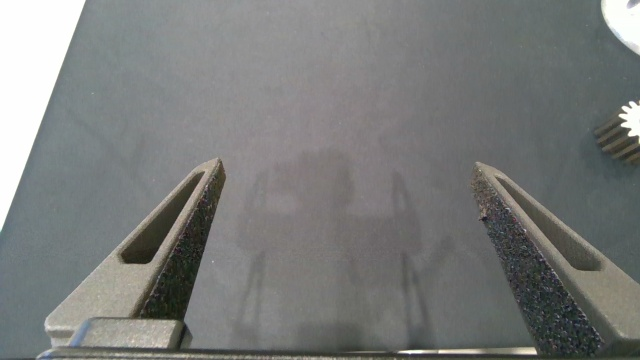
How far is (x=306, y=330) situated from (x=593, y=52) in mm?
359

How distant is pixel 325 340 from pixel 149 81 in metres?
0.27

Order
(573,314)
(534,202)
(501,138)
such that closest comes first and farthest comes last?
(573,314), (534,202), (501,138)

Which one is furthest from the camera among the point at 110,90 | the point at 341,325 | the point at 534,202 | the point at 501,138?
the point at 110,90

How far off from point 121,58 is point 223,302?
24.8cm

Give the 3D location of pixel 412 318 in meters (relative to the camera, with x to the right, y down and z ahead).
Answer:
(0.062, 0.093, 0.217)

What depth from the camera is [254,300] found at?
0.731ft

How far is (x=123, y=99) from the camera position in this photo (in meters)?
0.29

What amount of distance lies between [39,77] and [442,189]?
0.37 meters

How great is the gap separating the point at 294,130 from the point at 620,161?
10.48 inches

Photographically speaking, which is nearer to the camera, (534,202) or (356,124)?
(534,202)

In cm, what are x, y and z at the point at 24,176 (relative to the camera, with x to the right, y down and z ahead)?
(-23.8, -0.2, 25.9)

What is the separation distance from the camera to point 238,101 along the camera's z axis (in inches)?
11.23

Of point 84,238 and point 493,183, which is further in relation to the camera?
point 84,238

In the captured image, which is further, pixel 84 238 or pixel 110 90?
pixel 110 90

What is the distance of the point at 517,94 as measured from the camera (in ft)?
0.94

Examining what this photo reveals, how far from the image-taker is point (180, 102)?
11.24 inches

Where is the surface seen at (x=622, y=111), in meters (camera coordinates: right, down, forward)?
(0.237, -0.053, 0.252)

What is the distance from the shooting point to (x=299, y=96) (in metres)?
0.29

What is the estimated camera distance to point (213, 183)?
111mm

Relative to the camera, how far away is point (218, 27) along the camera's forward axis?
32.0cm

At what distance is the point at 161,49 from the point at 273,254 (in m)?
0.23

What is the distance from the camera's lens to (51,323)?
6.3 cm
